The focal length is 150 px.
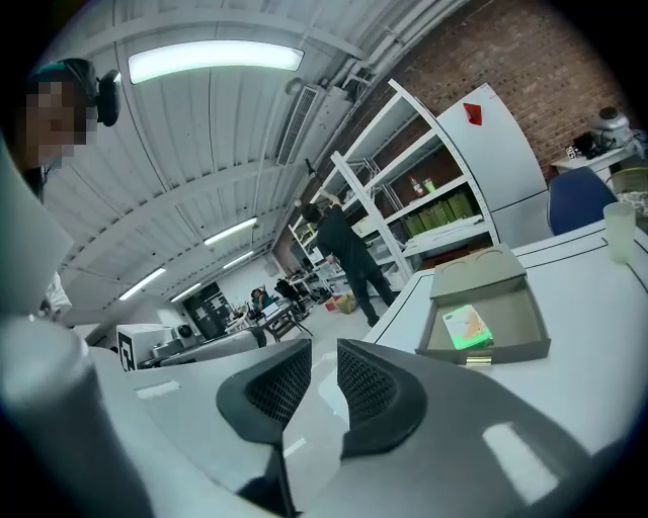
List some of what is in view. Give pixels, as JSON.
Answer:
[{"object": "open box", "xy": [529, 327]}]

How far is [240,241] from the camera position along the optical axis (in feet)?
14.611

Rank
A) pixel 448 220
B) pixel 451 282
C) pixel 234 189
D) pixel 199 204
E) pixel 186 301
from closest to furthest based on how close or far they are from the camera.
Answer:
pixel 451 282 → pixel 448 220 → pixel 199 204 → pixel 234 189 → pixel 186 301

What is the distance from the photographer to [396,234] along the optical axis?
6.101 ft

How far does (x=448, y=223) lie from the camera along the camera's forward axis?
1.280 meters

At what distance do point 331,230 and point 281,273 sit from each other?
403.4cm

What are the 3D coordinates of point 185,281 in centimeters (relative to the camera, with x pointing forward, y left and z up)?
(399.7, 453.4, -67.0)

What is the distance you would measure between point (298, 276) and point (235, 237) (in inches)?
88.86

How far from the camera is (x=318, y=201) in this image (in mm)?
2438

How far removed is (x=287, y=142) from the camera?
175.3 cm

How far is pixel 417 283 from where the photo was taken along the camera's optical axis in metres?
0.536

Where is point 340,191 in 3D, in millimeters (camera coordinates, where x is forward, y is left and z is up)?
(2567, -298, 1239)

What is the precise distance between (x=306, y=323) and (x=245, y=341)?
3.187 m

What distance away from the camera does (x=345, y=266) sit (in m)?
1.600

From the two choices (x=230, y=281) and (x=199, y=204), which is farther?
(x=230, y=281)

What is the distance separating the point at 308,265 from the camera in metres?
4.140

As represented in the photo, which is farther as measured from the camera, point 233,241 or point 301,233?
point 233,241

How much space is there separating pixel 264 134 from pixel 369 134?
1.413 metres
